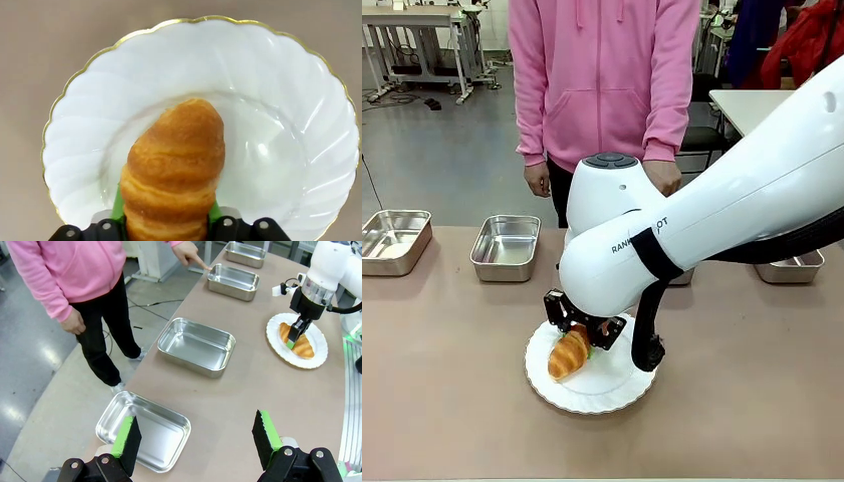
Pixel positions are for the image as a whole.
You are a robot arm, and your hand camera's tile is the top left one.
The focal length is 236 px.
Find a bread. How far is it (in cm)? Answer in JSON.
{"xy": [173, 178], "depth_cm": 9.8}
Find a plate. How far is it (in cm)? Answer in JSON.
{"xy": [284, 100], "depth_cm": 11.0}
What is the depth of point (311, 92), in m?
0.10
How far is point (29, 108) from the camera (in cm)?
14.5
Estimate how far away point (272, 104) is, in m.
0.11
